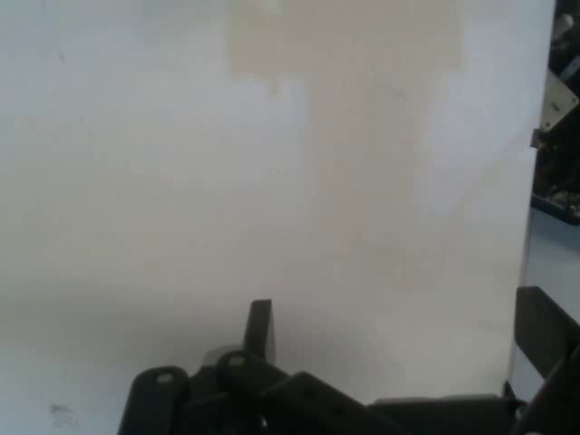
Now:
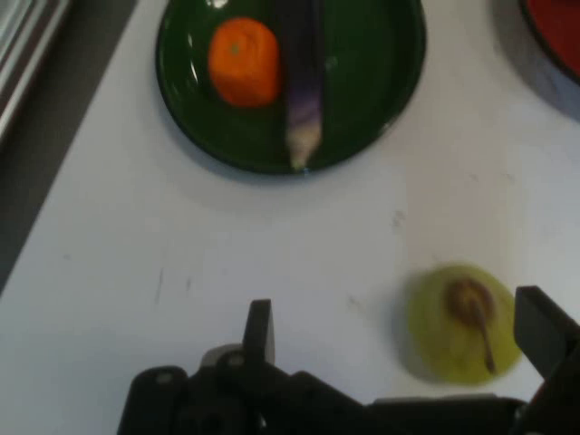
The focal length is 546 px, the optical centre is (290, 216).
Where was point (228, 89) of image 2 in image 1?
out of view
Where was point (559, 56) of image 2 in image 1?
out of view
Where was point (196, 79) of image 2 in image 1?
out of view
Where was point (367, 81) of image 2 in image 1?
out of view
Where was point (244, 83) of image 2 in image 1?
out of view
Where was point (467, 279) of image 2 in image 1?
out of view
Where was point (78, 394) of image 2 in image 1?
out of view
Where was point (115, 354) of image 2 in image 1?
out of view
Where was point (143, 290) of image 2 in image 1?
out of view
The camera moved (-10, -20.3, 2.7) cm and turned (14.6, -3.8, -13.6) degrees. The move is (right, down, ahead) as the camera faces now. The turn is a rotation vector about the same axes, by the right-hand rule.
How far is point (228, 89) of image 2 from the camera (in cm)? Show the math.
Same point in image 1: out of view, so can't triangulate
Depth ≈ 44.2 cm
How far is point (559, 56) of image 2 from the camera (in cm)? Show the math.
Same point in image 1: out of view, so can't triangulate
Depth ≈ 40.9 cm
